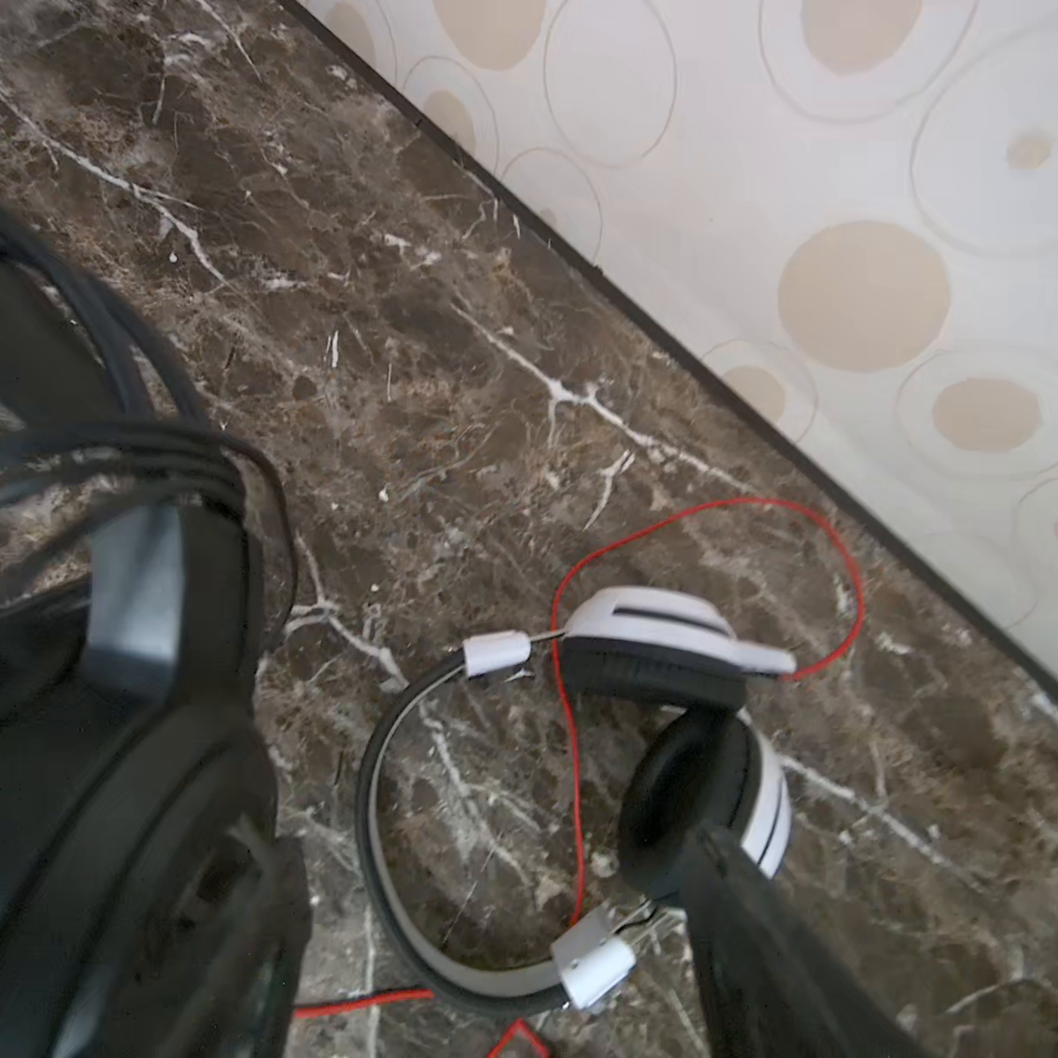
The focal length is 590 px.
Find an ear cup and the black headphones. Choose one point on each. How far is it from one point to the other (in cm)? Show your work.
Ear cup: pixel (697, 773), depth ≈ 28.7 cm
Black headphones: pixel (651, 644), depth ≈ 29.1 cm
Difference in the image plane ≈ 6.1 cm
Depth difference = 29.1 − 28.7 = 0.4 cm
Total distance = √(difference in the image plane² + depth difference²) = √(6.1² + 0.4²) = 6.1 cm
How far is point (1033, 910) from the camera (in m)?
0.40
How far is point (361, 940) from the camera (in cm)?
30.3
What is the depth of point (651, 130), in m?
0.41
